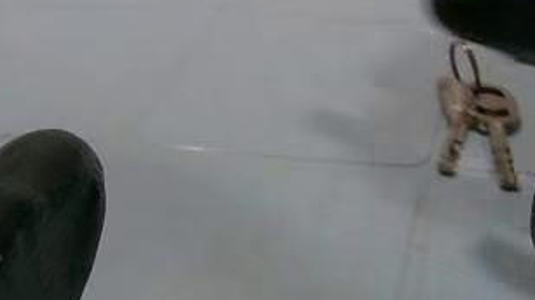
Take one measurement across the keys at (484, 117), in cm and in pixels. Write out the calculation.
True span ~ 2.5 cm
Edges: (445, 117), (521, 117)
Span in pixels = 521 - 445 = 76 px
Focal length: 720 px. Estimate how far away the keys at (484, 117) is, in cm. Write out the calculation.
Depth = focal length * true span / span in pixels = 720 * 2.5 / 76 = 23.7 cm
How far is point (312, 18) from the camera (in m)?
0.325
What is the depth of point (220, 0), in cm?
35.0
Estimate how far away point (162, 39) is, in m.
0.315
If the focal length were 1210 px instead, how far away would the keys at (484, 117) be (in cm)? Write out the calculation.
Depth = focal length * true span / span in pixels = 1210 * 2.5 / 76 = 39.8 cm
